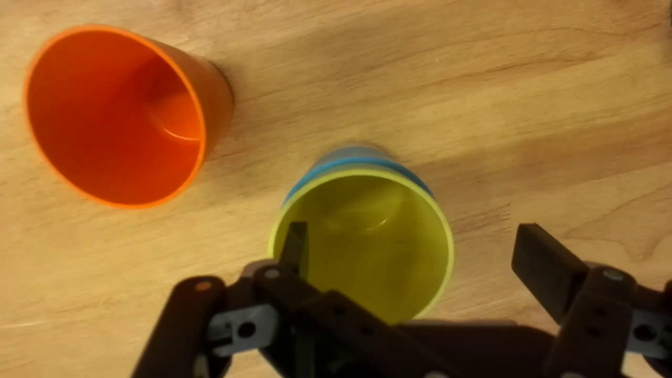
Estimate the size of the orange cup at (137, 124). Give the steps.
Physical span ~ 7.9 cm
Edge pixels: (25, 81), (207, 152)
Span in pixels = sqrt((207 - 25)**2 + (152 - 81)**2) = 195 px
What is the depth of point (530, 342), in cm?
8.9
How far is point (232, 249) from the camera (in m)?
0.282
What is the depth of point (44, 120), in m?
0.172
